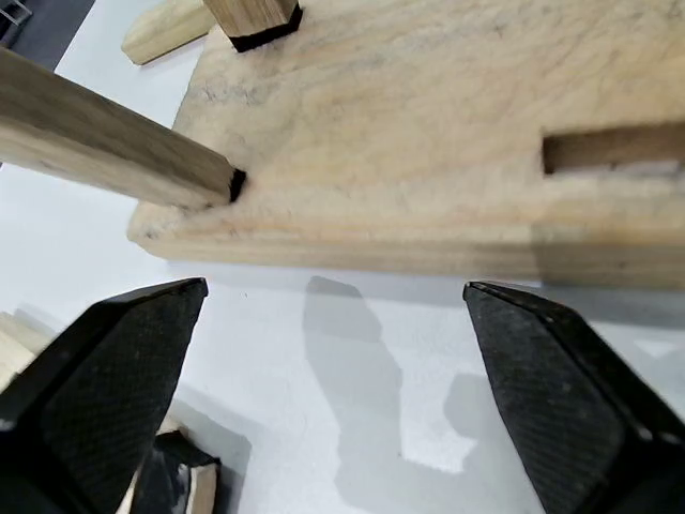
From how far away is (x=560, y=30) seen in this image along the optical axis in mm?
98

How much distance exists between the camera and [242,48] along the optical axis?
0.548 ft

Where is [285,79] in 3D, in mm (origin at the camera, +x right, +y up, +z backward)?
(-27, 87, -146)

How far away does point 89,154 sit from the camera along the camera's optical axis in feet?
0.32

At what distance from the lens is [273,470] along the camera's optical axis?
11.5 centimetres

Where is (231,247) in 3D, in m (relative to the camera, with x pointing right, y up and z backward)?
(-0.049, 0.012, -0.139)

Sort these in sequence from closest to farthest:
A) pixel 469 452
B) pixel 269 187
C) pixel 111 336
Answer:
pixel 111 336, pixel 469 452, pixel 269 187

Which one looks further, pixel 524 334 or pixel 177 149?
pixel 177 149

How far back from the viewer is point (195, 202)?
0.13 meters

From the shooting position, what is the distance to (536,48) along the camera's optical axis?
9.9 cm

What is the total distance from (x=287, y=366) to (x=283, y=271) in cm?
4.1

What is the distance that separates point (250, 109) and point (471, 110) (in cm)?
9.7

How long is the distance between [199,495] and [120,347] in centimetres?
7.7

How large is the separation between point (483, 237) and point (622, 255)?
0.03m

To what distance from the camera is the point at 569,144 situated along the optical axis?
0.09m

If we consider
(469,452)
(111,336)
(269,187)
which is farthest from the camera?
(269,187)

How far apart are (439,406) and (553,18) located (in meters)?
0.12

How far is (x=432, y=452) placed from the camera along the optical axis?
96 mm

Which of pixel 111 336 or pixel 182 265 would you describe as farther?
pixel 182 265

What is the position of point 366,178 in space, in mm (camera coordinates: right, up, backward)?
(7, 33, -109)

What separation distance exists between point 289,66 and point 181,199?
7.8cm

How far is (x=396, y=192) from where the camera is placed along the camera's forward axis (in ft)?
0.34
